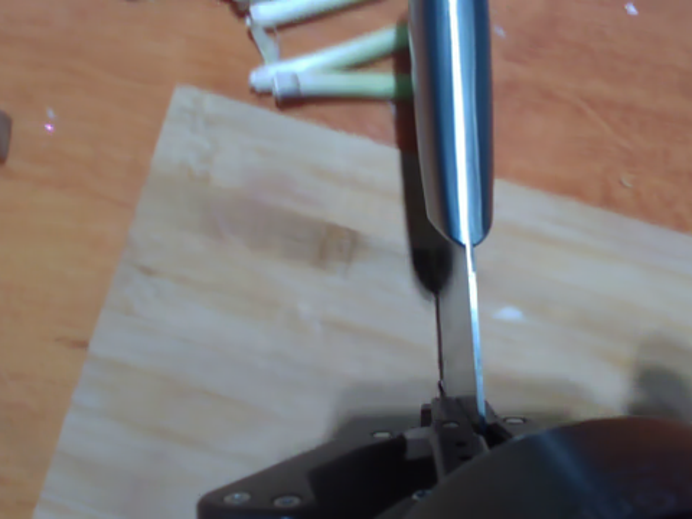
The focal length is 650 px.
Of the point at (440, 52) and the point at (499, 240), nearest the camera position is the point at (440, 52).
The distance of the point at (315, 175) from the point at (673, 257) is about 144 mm.
The distance from the camera to the point at (162, 75) is 286 mm.
The actual distance between the point at (361, 144) and the point at (440, 52) is close to 83 mm.
